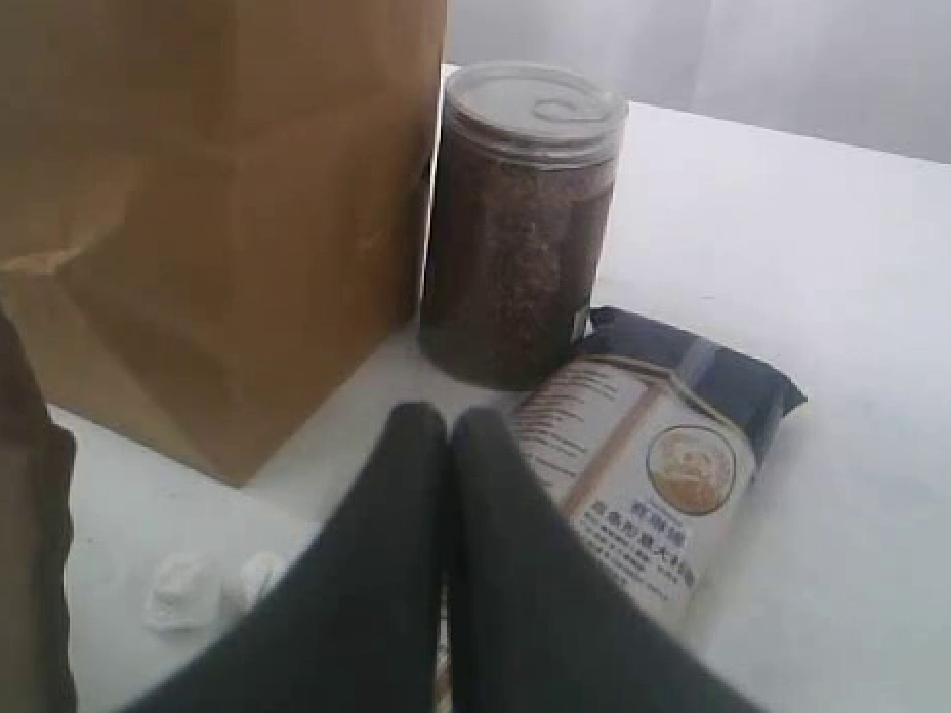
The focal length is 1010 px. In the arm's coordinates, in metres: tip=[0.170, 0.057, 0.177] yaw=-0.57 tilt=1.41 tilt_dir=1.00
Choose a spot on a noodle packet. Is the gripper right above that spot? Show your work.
Noodle packet: at (658, 453)
Where the gripper would land: below the picture
Offset right in the picture ≈ 0.085 m
Offset up in the picture ≈ 0.181 m
Picture right, in the arm's axes = (cos(yaw), sin(yaw)) = (cos(-0.57), sin(-0.57)) = (0.842, -0.540)
Picture up, in the arm's axes = (-sin(yaw), cos(yaw)) = (0.540, 0.842)
Move = offset right × picture right + offset up × picture up = 0.085 × (0.842, -0.540) + 0.181 × (0.540, 0.842) = (0.169, 0.107) m
Goal = tip + move = (0.170, 0.057) + (0.169, 0.107) = (0.339, 0.164) m
Distance to move = √(0.169² + 0.107²) = 0.200 m
Lined up (within 0.02 m)? 0.200 ≥ 0.02, so no
